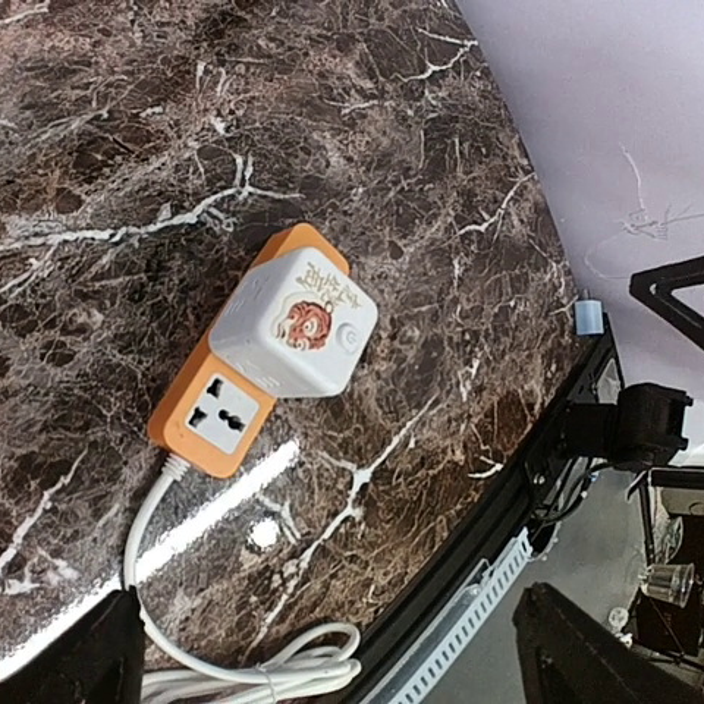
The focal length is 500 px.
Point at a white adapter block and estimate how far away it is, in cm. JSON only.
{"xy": [297, 323], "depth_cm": 22.5}
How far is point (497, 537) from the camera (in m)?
0.466
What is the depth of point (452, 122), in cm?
45.6
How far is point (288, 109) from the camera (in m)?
0.339
